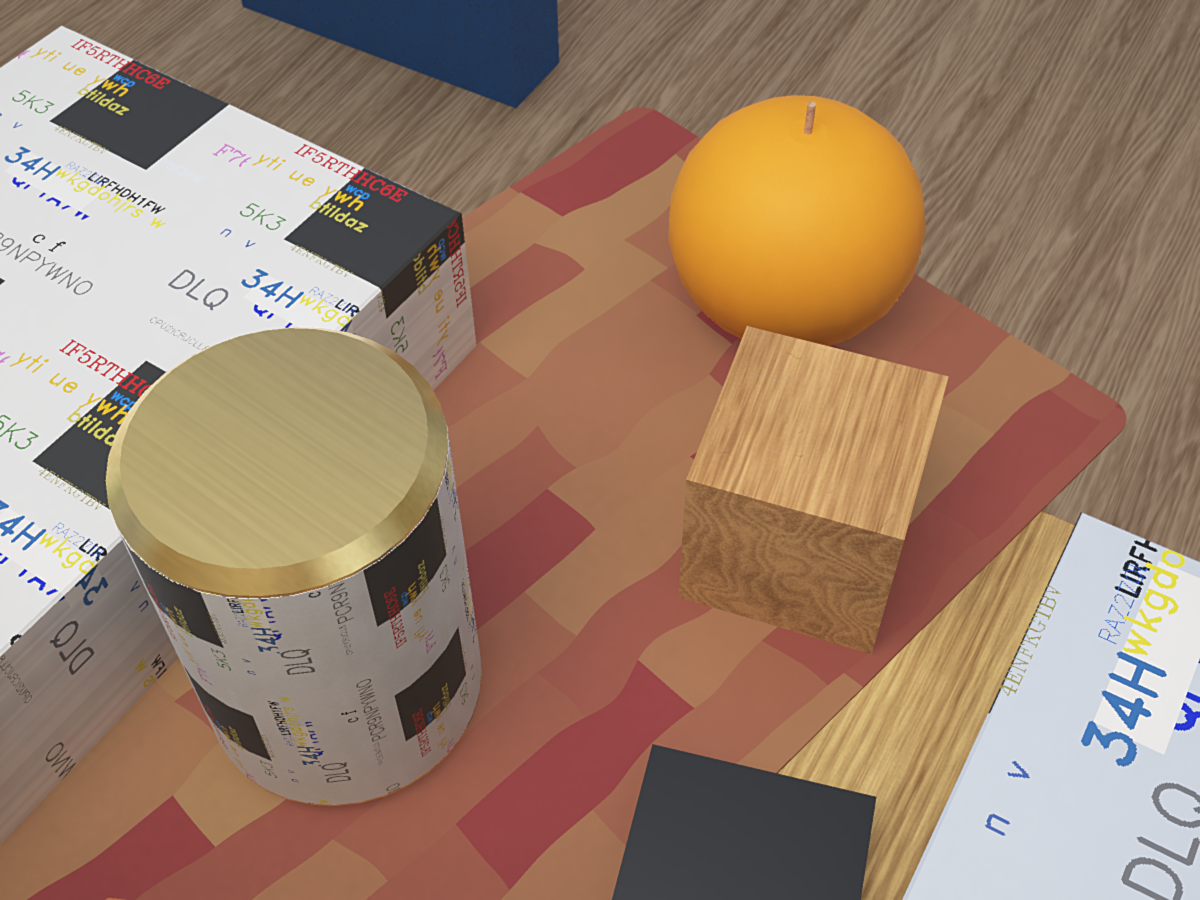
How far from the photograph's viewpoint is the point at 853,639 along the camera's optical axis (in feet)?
1.311

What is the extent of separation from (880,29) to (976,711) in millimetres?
1458

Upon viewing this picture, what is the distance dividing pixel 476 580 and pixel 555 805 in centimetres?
7.4

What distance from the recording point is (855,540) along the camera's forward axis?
1.195 feet

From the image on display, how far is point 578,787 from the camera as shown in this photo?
0.378 meters

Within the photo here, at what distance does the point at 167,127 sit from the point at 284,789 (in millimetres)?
213

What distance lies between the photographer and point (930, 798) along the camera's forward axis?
37.7 cm

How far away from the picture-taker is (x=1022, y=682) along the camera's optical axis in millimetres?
312

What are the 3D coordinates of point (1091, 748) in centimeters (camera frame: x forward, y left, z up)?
(30.2, -10.3, -6.3)

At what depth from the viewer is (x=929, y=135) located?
159.4 centimetres

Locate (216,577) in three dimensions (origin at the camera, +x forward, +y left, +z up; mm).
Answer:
(291, 78, -26)

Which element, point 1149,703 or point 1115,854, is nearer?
point 1115,854

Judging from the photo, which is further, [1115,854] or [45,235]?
[45,235]

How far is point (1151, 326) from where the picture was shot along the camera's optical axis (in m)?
1.416

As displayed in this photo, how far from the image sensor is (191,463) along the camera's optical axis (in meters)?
0.306

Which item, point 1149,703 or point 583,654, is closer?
point 1149,703

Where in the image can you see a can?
[305, 557]

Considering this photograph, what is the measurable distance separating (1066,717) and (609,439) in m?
0.183
